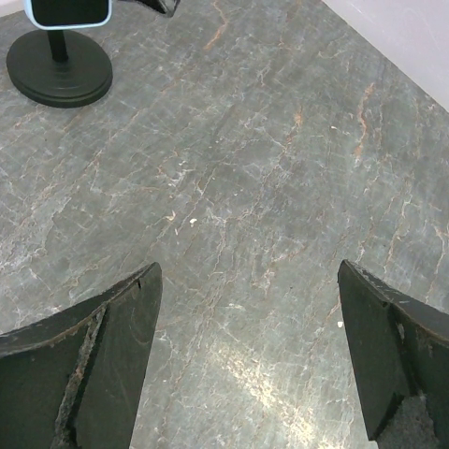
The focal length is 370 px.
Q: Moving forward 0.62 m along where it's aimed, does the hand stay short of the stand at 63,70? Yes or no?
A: No
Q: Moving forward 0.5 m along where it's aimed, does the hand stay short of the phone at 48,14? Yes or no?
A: No
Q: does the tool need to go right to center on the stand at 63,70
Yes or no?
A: No
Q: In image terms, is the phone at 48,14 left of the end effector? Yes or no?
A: Yes
